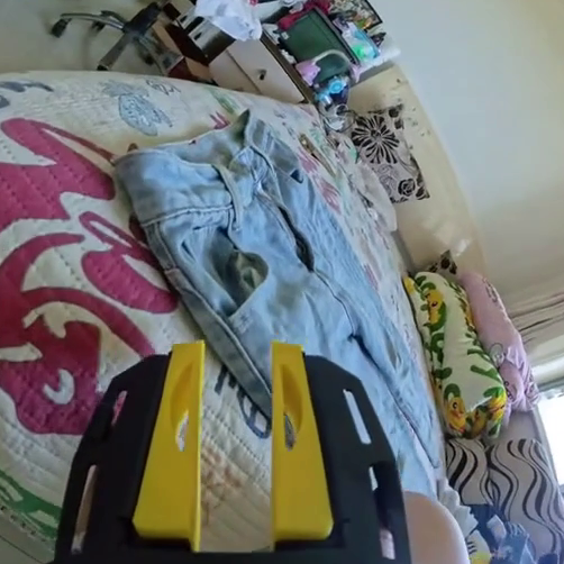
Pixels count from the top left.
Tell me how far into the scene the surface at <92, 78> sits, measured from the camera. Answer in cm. 24.8 cm
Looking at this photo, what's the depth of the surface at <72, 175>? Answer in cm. 16.5 cm
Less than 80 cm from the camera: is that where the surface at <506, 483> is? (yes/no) No
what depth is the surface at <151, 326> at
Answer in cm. 18.6 cm
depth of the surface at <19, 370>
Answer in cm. 11.4 cm
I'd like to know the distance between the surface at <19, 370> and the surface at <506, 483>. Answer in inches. 71.0 in
